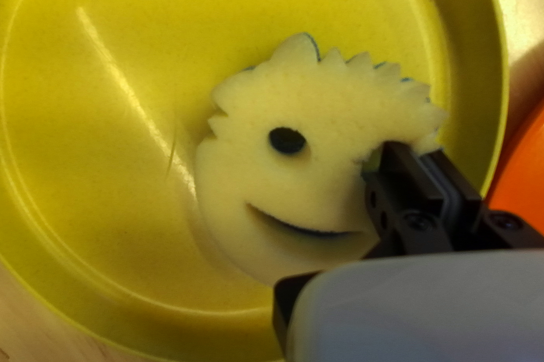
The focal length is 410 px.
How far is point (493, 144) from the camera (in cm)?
17.5
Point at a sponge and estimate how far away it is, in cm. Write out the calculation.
Location: (246, 162)
Endpoints: (233, 261), (368, 53)
Size in the image = √((368 - 233)² + (261 - 53)²) = 248 px
Actual size ≈ 9.8 cm
Depth = focal length × actual size / size in the image = 410 × 9.8 / 248 = 16.2 cm
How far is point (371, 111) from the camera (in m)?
0.143
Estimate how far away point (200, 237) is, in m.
0.215
